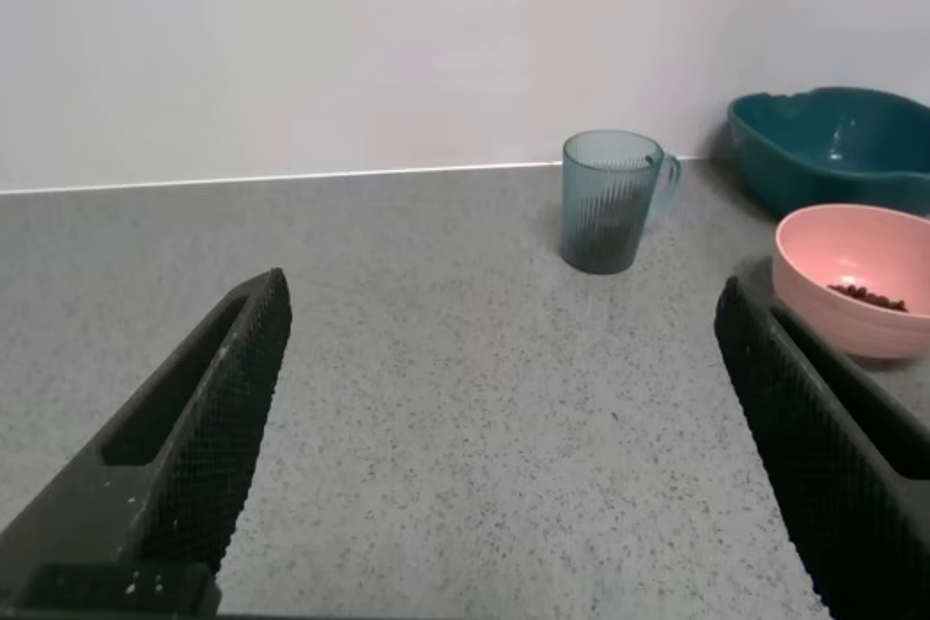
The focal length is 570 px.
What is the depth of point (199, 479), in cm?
8.0
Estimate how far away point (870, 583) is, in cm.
7.4
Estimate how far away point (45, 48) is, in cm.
60.8
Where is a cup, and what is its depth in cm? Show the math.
Position in the image: (601, 245)
Edge pixels: (617, 271), (622, 131)
Size in the image = √((622 - 617)² + (271 - 131)²) = 140 px
Actual size ≈ 12.6 cm
Depth = focal length · actual size / size in the image = 570 · 12.6 / 140 = 51.3 cm
